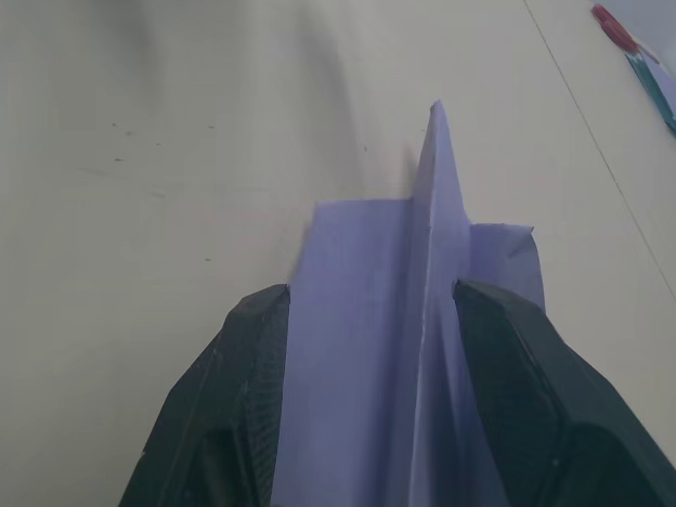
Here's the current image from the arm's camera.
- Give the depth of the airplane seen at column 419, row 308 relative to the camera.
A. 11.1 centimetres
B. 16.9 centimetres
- A.
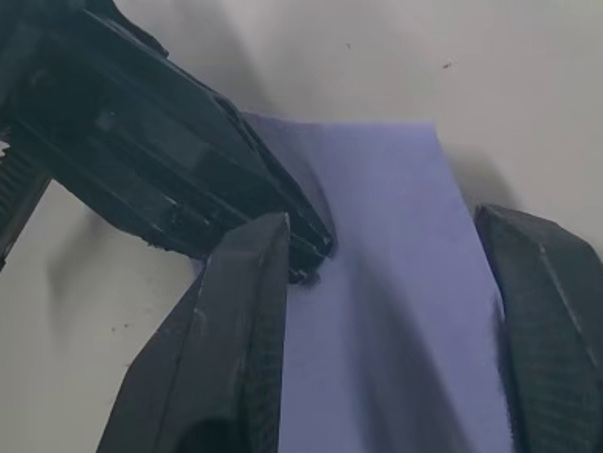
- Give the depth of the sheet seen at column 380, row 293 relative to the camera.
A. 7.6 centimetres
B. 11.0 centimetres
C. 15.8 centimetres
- B.
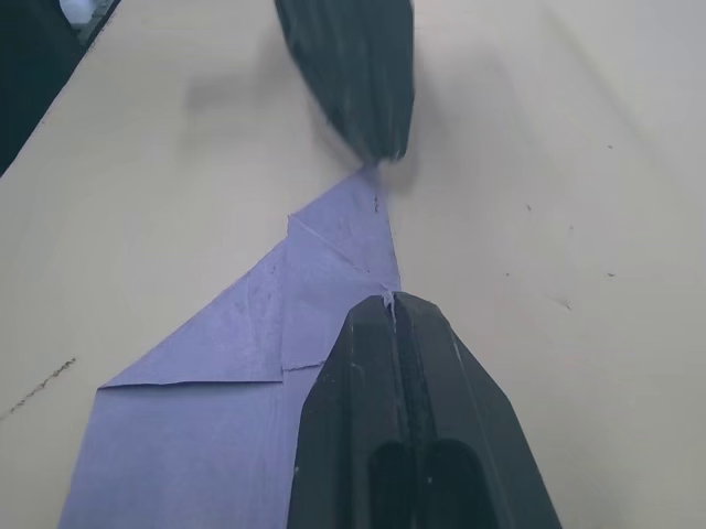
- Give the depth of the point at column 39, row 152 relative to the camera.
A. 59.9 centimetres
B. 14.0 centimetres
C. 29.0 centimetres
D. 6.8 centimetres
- B.
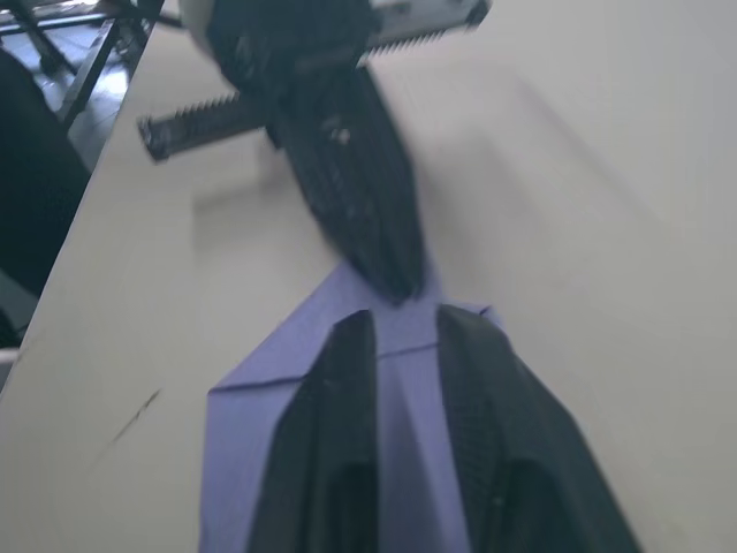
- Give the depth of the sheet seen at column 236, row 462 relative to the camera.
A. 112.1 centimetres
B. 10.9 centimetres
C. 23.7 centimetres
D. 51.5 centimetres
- B.
